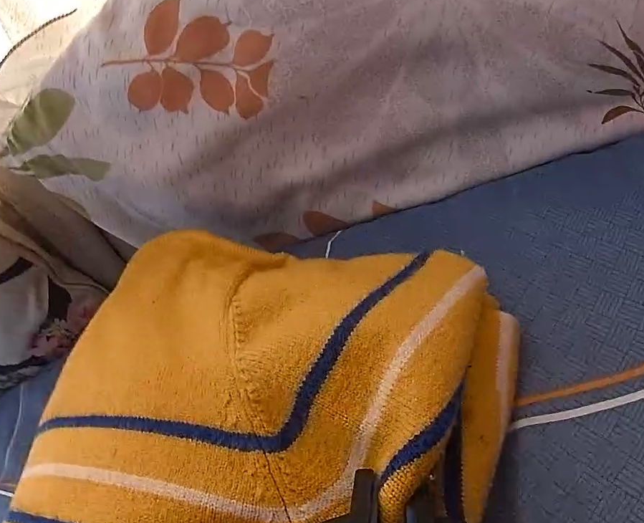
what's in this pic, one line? A folded yellow striped knit on a blue fabric surface in front of a leaf-print pillow, with dark gripper tips at the bottom edge.
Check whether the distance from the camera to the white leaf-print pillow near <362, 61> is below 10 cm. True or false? False
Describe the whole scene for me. A folded mustard-yellow knit garment with navy and pale stripes lies on a blue textured fabric surface. Behind it is a pale pillow printed with orange-brown and green leaves, and some other fabric is bunched at the left. Dark gripper tips show at the bottom edge, by the knit.
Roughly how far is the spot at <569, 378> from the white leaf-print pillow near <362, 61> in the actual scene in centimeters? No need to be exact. Approx. 16 cm
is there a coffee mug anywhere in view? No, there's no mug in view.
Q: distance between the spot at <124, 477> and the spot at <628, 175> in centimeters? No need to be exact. Approx. 25 cm
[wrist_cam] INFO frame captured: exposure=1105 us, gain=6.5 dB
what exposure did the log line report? 1105 us
